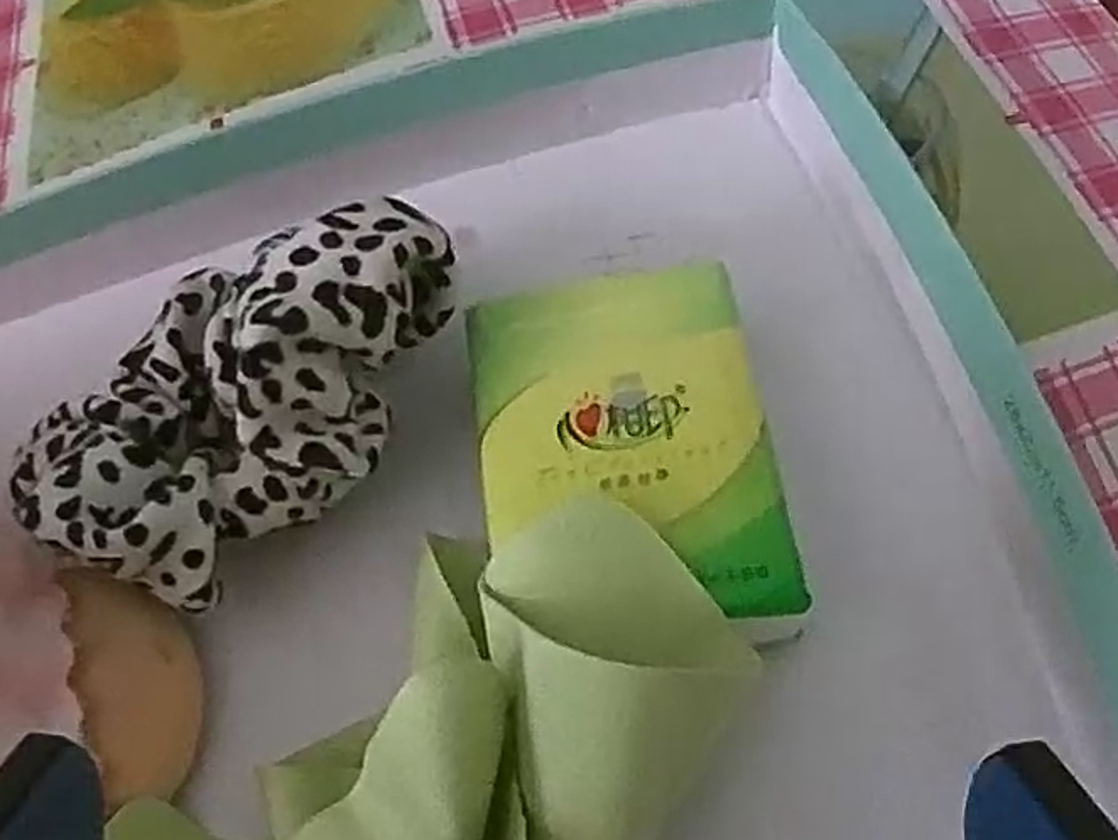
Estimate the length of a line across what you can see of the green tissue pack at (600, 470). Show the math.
Physical size: about 4.6 cm
Edges: (481, 497), (768, 434)
Size in the image = sqrt((768 - 481)^2 + (497 - 434)^2) = 294 px
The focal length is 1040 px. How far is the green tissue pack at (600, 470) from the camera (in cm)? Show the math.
Depth = focal length * physical size / size in the image = 1040 * 4.6 / 294 = 16.3 cm
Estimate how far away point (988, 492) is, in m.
0.171
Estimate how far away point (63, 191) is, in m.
0.200
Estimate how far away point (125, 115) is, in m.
0.252
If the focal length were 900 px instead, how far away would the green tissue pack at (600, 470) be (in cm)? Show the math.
Depth = focal length * physical size / size in the image = 900 * 4.6 / 294 = 14.1 cm
